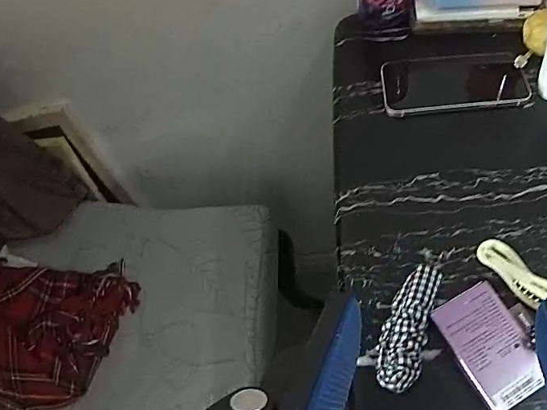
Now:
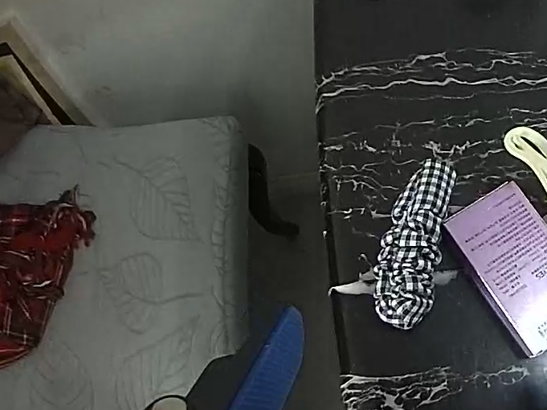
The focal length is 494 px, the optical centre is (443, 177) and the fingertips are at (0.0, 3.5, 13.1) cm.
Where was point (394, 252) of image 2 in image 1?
[391, 335]
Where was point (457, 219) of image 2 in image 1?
[441, 310]
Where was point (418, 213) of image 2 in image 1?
[409, 306]
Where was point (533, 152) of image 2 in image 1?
[501, 259]
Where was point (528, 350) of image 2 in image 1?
out of view
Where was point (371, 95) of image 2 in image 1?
[378, 209]
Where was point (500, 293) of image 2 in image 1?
[472, 367]
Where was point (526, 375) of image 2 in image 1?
out of view
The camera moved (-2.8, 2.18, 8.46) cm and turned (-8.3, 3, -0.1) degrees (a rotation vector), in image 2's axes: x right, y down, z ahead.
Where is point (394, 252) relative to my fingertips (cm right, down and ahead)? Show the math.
Same point in image 1: (391, 335)
Lens distortion: too large to triangulate
Depth by eye ≈ 25.3 cm
Right of the camera = (x - centre x) × depth / focal length = (394 - 443) × 25.3 / 494 = -2.5 cm
Down from the camera = (y - centre y) × depth / focal length = (252 - 177) × 25.3 / 494 = 3.8 cm
From the fingertips = (right, down, depth) - fingertips = (-2.5, 3.8, 25.3) - (0.0, 3.5, 13.1) = (-2.5, 0.3, 12.2) cm
Would closing now pinch that exact spot? no
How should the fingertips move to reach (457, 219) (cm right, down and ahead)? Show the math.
Same point in image 1: (441, 310)
Lens distortion: small
Corrected for the turn = (441, 310) rotated by (8.3, -3, 0.1) degrees = (415, 236)
Shift in x = 415 - 457 = -42 px
Pixels from centre = 415 - 443 = -28 px
Depth = (focal length × move right - pixels from centre × move ahead) / shift = (494 × (-2.8) - (-28) × 8.46) / (-42) = (-1383.2 - (-236.88)) / (-42) = -1146.32 / (-42) = 27.3 cm
Right of the camera = (x - centre x) × depth / focal length = (457 - 443) × 27.3 / 494 = 0.8 cm
Down from the camera = (y - centre y) × depth / focal length = (219 - 177) × 27.3 / 494 = 2.3 cm
From the fingertips = (right, down, depth) - fingertips = (0.8, 2.3, 27.3) - (0.0, 3.5, 13.1) = (0.8, -1.2, 14.2) cm
Would closing now pinch that exact spot? no
